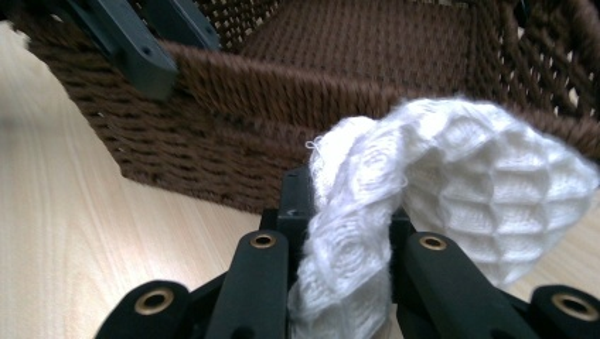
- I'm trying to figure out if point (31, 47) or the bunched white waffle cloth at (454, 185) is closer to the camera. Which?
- Looks like the bunched white waffle cloth at (454, 185).
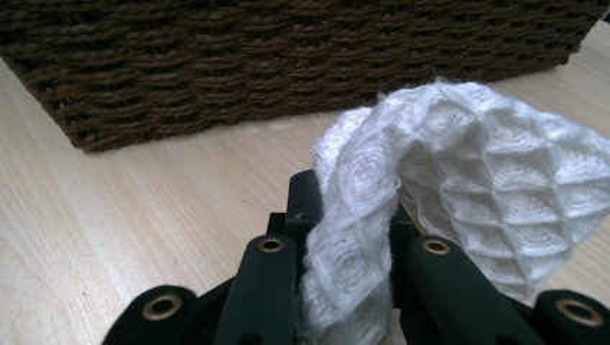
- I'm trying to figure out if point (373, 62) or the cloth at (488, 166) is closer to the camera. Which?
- Looks like the cloth at (488, 166).
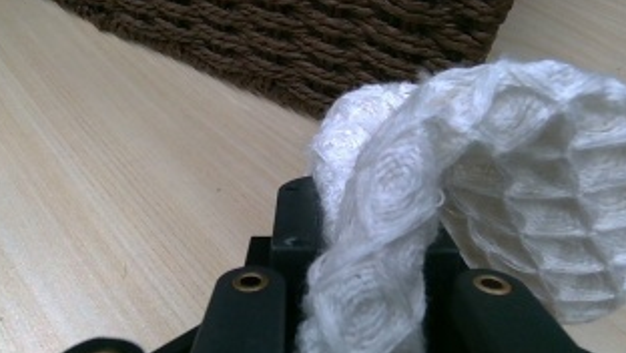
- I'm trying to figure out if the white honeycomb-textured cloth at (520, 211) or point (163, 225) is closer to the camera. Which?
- Looks like the white honeycomb-textured cloth at (520, 211).
